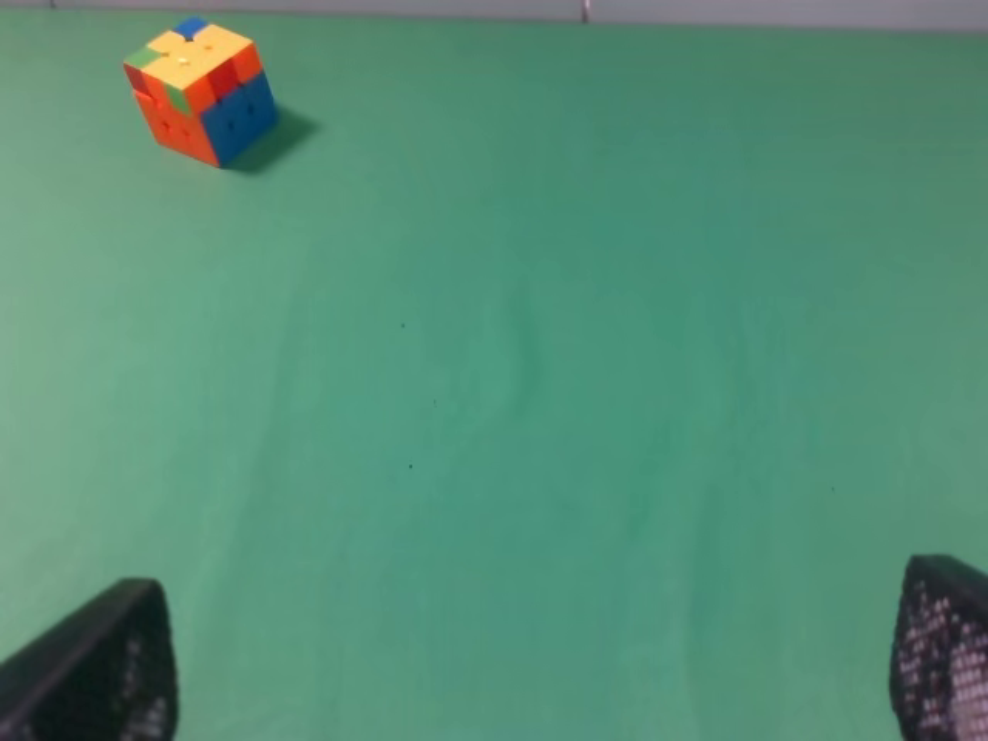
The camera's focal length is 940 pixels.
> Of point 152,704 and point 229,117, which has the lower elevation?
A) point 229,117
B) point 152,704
A
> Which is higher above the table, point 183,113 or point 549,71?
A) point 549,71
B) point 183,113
B
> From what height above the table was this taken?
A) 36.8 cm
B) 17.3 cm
A
